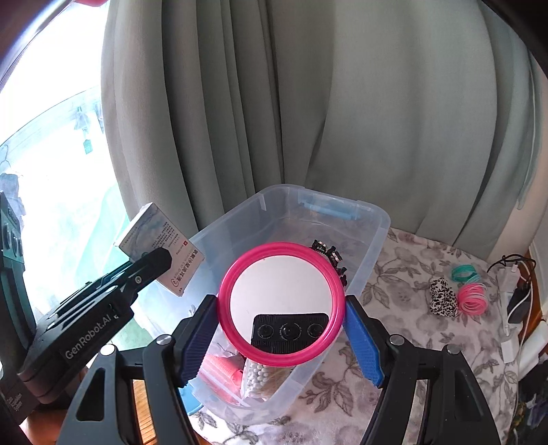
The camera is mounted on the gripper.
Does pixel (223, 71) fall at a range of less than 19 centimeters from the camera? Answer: no
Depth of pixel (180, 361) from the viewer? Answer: roughly 6.3 centimeters
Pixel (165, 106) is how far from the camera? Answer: roughly 19.8 centimeters
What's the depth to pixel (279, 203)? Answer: roughly 34.6 centimeters
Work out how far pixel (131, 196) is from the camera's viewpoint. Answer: roughly 23.7 centimeters
